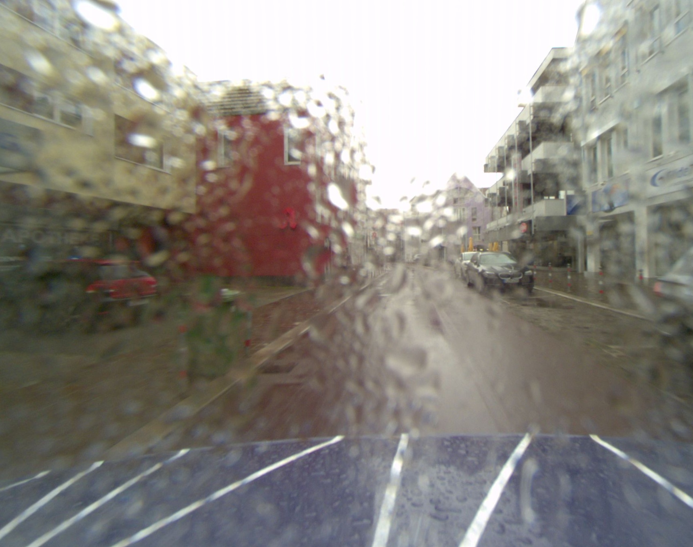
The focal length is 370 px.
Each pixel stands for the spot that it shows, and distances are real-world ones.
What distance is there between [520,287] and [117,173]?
15.2 m

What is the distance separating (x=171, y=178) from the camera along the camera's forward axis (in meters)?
17.7

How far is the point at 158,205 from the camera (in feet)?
56.0

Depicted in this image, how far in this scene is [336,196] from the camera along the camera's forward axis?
71.5ft

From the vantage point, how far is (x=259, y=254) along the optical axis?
18.5 metres

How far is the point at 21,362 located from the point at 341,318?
576cm

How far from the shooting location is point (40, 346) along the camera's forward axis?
8.12m

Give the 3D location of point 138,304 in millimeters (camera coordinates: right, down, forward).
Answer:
(-4476, 659, 9112)

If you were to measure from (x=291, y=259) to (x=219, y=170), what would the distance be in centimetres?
566

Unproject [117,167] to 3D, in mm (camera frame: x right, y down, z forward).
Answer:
(-8302, -3992, 15060)

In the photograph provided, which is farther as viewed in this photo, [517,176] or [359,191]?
[359,191]

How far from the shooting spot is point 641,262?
1181cm

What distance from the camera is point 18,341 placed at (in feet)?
28.8

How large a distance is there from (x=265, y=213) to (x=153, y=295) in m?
9.36

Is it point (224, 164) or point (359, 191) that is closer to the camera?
point (224, 164)

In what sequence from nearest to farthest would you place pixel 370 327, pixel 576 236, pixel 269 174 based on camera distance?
1. pixel 370 327
2. pixel 269 174
3. pixel 576 236

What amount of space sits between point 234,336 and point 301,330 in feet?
9.66

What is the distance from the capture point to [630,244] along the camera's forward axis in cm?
1927

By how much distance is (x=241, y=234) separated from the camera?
18693 mm

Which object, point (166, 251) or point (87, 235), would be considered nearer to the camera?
point (87, 235)

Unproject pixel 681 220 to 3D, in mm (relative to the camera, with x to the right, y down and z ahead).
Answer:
(13805, -2154, 12951)

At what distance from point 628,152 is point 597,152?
104 inches

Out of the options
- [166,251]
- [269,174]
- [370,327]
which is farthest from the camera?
[166,251]
